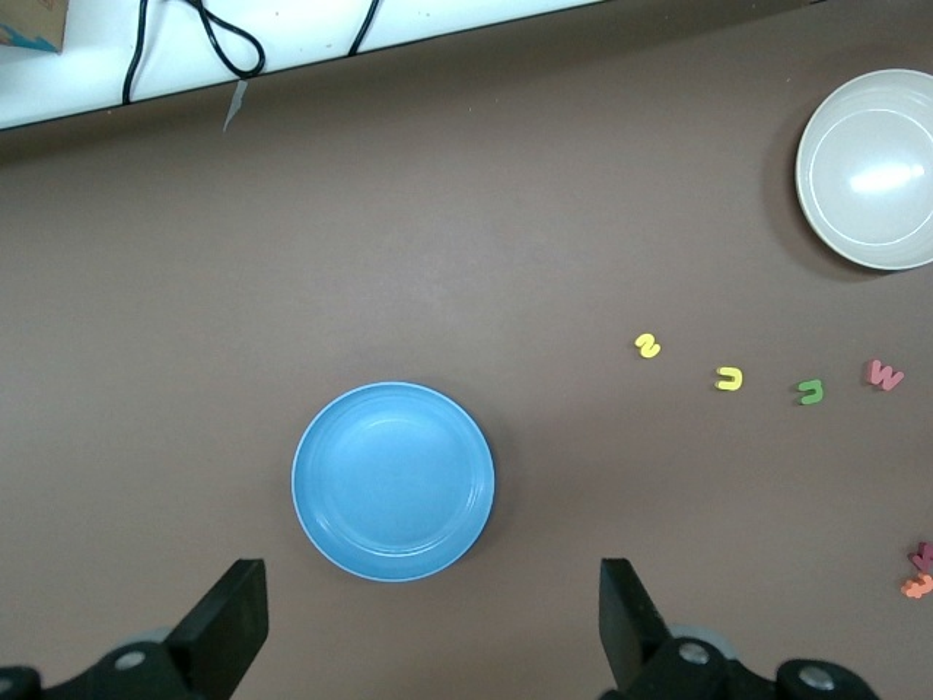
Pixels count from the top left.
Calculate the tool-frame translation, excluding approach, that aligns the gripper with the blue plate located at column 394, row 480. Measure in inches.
Move the gripper 2.7 in left and 3.8 in down.
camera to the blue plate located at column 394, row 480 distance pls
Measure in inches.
Looks like 22.3 in.
